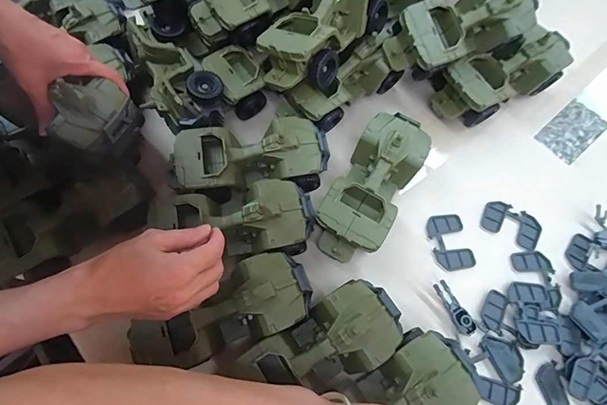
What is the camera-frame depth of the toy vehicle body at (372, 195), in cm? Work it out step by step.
Edge pixels: (415, 120), (329, 257)
Actual size across the line of sight ~ 19.7 cm
Size in pixels = sqrt((415 - 329)**2 + (257 - 120)**2) = 162 px
Focal length ~ 390 px
Distance from the camera = focal length * actual size / size in pixels = 390 * 19.7 / 162 = 47.4 cm
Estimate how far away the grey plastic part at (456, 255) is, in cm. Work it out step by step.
Edge pixels: (440, 215), (459, 270)
Actual size across the line of sight ~ 7.3 cm
Size in pixels = sqrt((459 - 440)**2 + (270 - 215)**2) = 58 px
Distance from the camera = focal length * actual size / size in pixels = 390 * 7.3 / 58 = 49.1 cm
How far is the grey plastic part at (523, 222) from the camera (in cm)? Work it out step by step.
Edge pixels: (483, 210), (539, 238)
Actual size across the line of sight ~ 8.0 cm
Size in pixels = sqrt((539 - 483)**2 + (238 - 210)**2) = 63 px
Distance from the camera = focal length * actual size / size in pixels = 390 * 8.0 / 63 = 49.5 cm
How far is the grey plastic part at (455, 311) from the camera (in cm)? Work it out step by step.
Edge pixels: (439, 280), (471, 335)
Actual size across the line of sight ~ 7.3 cm
Size in pixels = sqrt((471 - 439)**2 + (335 - 280)**2) = 64 px
Distance from the camera = focal length * actual size / size in pixels = 390 * 7.3 / 64 = 44.5 cm
